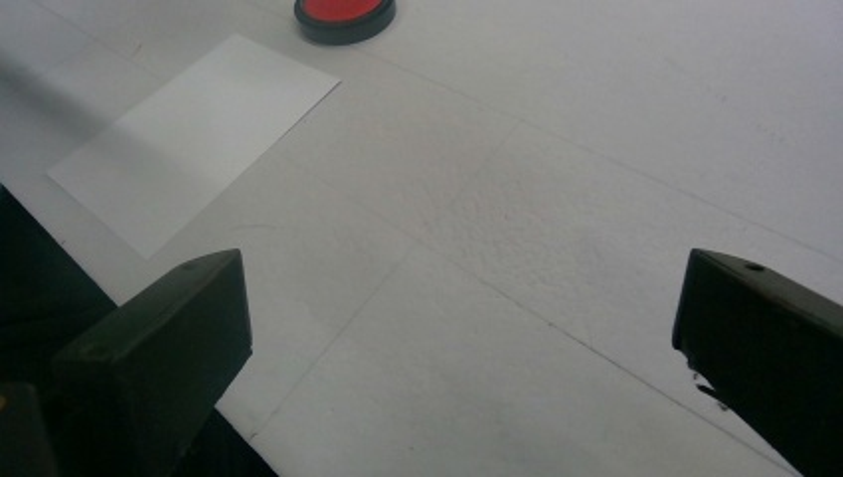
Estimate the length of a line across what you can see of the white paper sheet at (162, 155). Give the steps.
True size ≈ 14.5 cm
Endpoints: (97, 215), (275, 53)
Apparent size = √((275 - 97)² + (215 - 53)²) = 241 px
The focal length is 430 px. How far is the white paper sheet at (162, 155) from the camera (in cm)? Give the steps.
Depth = focal length × true size / apparent size = 430 × 14.5 / 241 = 25.9 cm
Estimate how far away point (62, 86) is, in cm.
29.0
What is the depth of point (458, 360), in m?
0.172
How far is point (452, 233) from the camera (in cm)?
20.2
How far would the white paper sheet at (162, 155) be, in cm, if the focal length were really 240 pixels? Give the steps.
Depth = focal length × true size / apparent size = 240 × 14.5 / 241 = 14.4 cm
